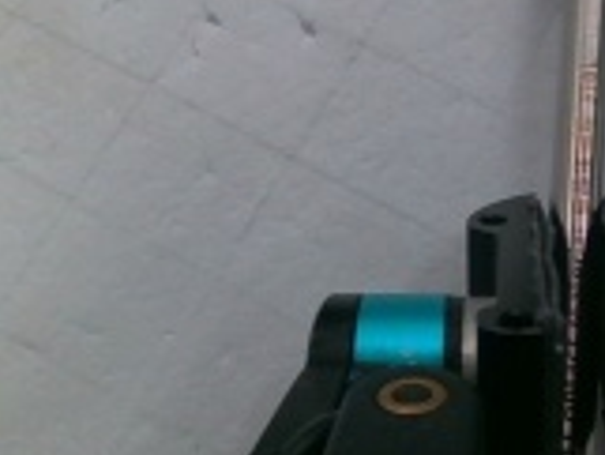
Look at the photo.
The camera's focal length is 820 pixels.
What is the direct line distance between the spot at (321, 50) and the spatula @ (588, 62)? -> around 4.4 cm
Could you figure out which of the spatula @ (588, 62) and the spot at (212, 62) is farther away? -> the spot at (212, 62)
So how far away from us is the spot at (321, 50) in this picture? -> around 12.4 cm
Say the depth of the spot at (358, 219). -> around 11.7 cm
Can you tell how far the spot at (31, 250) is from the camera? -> around 12.4 cm
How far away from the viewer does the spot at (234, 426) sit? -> around 11.3 cm
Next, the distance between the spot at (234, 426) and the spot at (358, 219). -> around 3.2 cm
